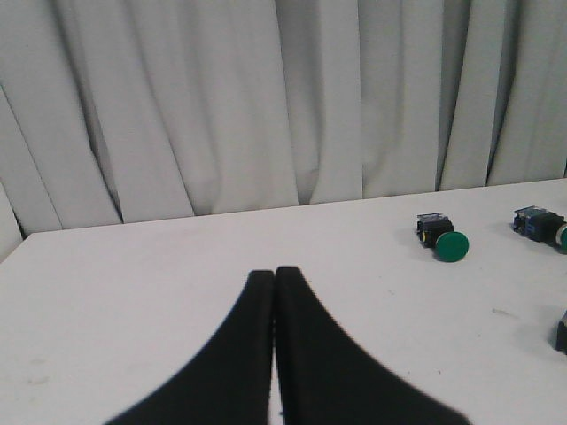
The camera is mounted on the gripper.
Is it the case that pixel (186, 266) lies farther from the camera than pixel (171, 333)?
Yes.
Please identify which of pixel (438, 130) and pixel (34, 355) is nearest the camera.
Pixel (34, 355).
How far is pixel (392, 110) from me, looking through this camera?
64.2 centimetres.
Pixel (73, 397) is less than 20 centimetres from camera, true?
No.
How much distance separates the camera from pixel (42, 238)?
66.7 centimetres.
